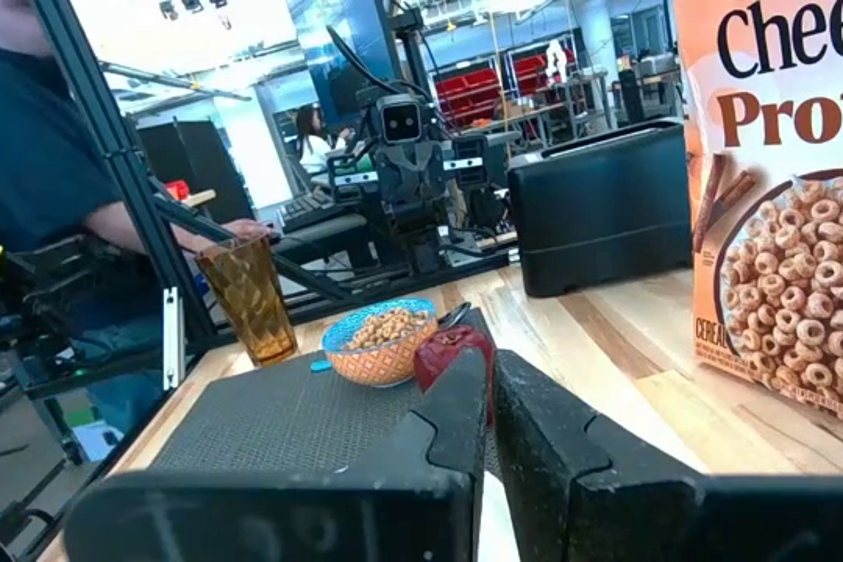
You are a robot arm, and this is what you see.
### What planar nudge makes the fingers point straight at the cereal box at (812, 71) in m? Digits only. Positive means left and up.
-0.205, 0.070

### What is the projected distance from the fingertips to the cereal box along the approach direction in m? Digits only.
0.219

